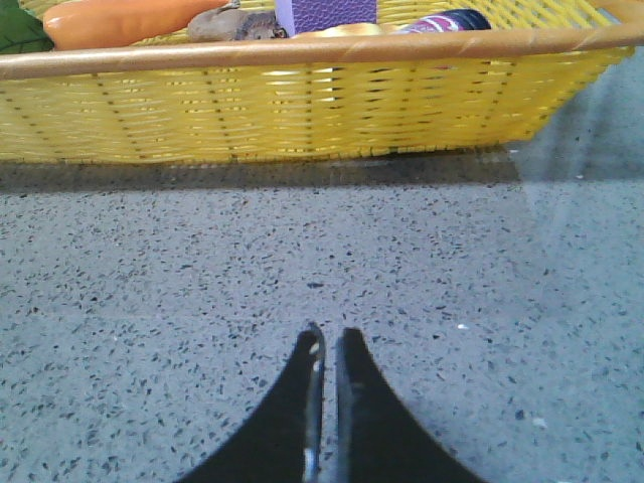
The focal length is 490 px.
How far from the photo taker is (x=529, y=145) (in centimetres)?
27.2

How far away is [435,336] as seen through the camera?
17.1cm

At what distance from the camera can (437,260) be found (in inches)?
7.93

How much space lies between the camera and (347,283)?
0.193 m

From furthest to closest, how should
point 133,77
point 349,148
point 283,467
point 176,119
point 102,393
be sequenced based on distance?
point 349,148 → point 176,119 → point 133,77 → point 102,393 → point 283,467

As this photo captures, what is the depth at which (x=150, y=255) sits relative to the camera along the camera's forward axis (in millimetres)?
212

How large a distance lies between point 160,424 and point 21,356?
6.1 centimetres

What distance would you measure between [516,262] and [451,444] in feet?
0.280

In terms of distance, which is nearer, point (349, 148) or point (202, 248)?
point (202, 248)

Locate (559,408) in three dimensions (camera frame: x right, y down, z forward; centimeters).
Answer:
(7.0, 5.3, 14.8)

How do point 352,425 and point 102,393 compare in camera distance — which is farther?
point 102,393

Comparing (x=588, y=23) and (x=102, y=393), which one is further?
(x=588, y=23)

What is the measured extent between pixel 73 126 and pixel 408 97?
15.4 cm

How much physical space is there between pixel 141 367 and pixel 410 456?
0.123 m

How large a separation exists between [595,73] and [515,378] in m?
0.133

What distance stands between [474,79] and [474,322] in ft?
0.325

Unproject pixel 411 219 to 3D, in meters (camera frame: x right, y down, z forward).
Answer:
(0.039, -0.005, 0.224)

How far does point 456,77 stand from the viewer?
0.663 ft

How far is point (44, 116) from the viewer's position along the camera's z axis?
0.225m

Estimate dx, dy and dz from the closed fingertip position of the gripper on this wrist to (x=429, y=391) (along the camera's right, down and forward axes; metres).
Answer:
(0.032, 0.018, 0.037)

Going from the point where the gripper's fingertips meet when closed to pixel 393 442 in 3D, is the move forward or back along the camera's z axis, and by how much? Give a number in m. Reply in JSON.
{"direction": "back", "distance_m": 0.046}

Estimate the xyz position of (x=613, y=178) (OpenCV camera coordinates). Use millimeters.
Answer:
(141, -26, 243)

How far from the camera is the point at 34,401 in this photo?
6.20 inches

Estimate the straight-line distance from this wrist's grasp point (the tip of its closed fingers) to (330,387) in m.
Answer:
0.045

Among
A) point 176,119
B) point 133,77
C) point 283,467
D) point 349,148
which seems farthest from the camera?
point 349,148

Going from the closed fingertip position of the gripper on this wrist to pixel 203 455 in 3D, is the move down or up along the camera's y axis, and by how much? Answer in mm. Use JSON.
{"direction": "down", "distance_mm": 32}

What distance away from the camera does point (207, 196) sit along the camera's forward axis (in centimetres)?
24.6
